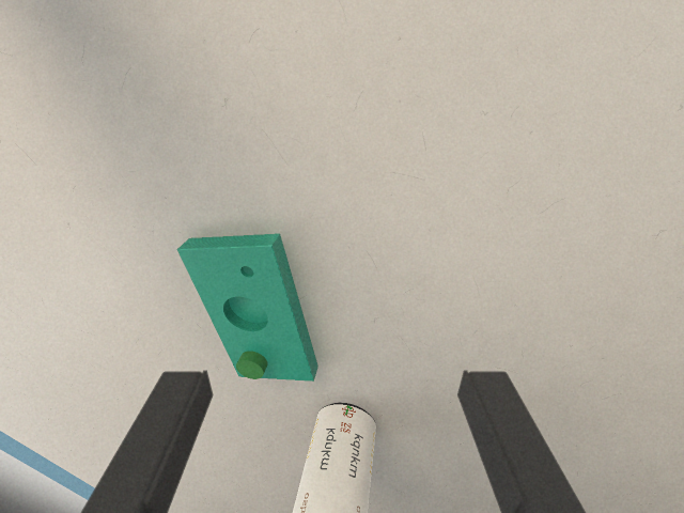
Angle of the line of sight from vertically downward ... 35 deg
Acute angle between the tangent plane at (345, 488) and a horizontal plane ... 90 deg
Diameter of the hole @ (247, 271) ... 0.4 inches
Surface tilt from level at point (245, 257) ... 0 deg
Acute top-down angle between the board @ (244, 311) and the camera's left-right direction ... 81 deg
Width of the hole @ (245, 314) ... 1.6 inches
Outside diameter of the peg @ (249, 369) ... 1.1 inches
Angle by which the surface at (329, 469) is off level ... 90 deg
